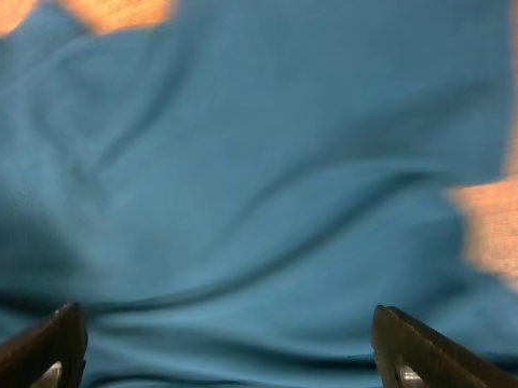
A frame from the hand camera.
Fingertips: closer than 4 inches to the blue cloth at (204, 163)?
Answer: No
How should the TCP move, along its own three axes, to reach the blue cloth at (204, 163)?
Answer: Left: 1.1 inches, down: 1.2 inches, forward: 8.5 inches
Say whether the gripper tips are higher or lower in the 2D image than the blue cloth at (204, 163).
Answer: Lower
